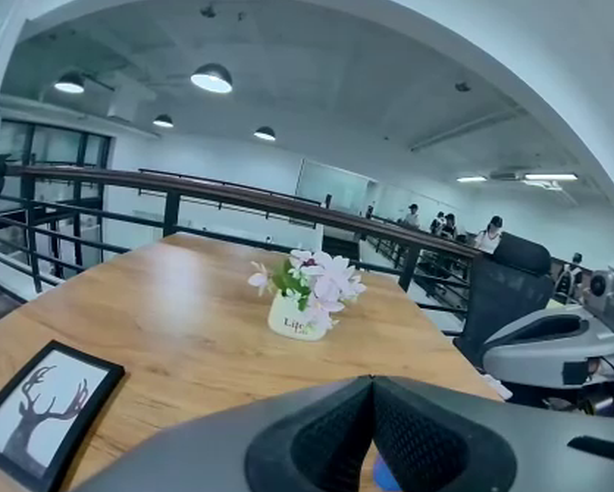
**Question:** How far are the spot at (563, 187) and the flower pot near (293, 320) from each other? In centimetres, please. Roughly is fine.
**Answer:** 590 cm

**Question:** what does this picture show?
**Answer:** it shows a wooden table with a small pot of flowers and a framed deer picture on it, seen from just behind a gripper in a big indoor space.

**Question:** What's the range from the camera to the flower pot near (293, 320)? In centimetres, please. Roughly is fine.
**Answer:** 43 cm

**Question:** How far does the spot at (178, 350) lie from the point of view of this shot? In centimetres, please. Roughly is fine.
**Answer:** 34 cm

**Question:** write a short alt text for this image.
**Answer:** potted flowers and a framed deer picture on a wooden table beside a railing.

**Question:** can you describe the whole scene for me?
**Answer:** a gripper reaches in from the bottom over a wooden table that holds a pale pot of pinkish-white flowers and a black-framed picture of a deer. behind the table there's a dark railing, with a few people and a black mesh chair off to the right. dome-shaped lamps hang from the ceiling of the large white room.

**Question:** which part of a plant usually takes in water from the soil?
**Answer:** the roots

